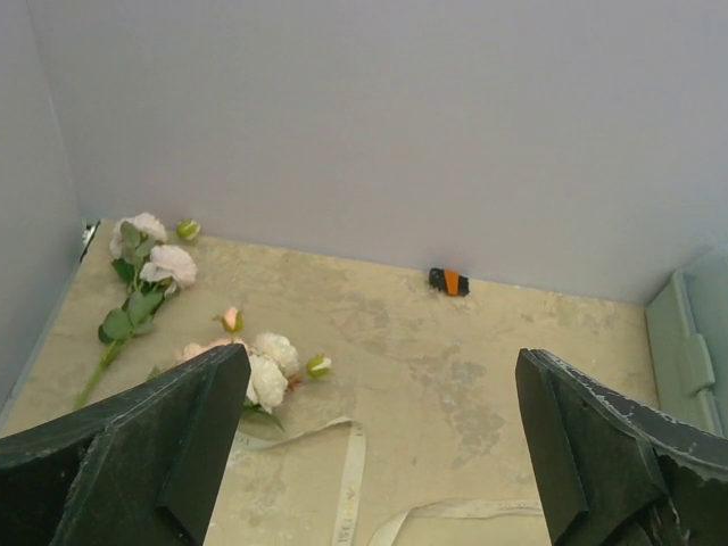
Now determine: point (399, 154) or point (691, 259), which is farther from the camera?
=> point (691, 259)
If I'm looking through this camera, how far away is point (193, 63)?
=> 59 centimeters
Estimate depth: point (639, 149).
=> 66 centimeters
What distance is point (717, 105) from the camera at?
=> 60 centimeters
